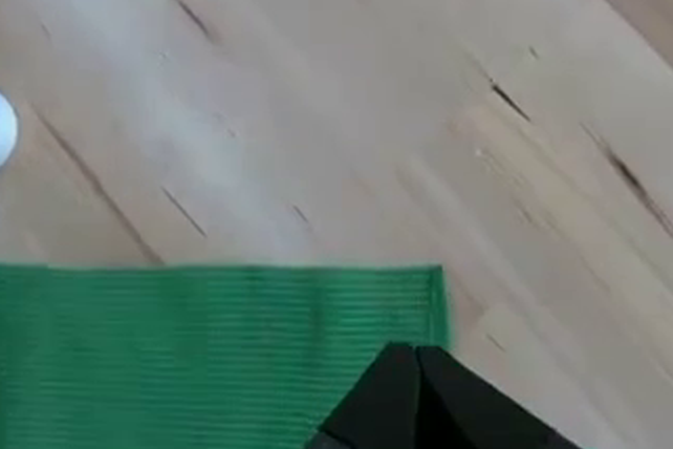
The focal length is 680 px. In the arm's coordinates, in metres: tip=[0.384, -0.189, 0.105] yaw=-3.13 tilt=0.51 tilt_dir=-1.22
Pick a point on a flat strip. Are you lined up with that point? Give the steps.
Flat strip: at (135, 403)
Spot straight below the gripper: (449, 357)
Offset right in the picture ≈ -0.108 m
Offset up in the picture ≈ -0.017 m
Picture right, in the arm's axes = (cos(yaw), sin(yaw)) = (cos(-3.13), sin(-3.13)) = (-1.000, -0.012)
Picture up, in the arm's axes = (-sin(yaw), cos(yaw)) = (0.012, -1.000)
Move = offset right × picture right + offset up × picture up = -0.108 × (-1.000, -0.012) + (-0.017) × (0.012, -1.000) = (0.108, 0.018) m
New position = tip + move = (0.384, -0.189) + (0.108, 0.018) = (0.492, -0.171) m
Distance to move = √(0.108² + 0.018²) = 0.109 m
Lined up (within 0.02 m)? 0.109 ≥ 0.02, so no
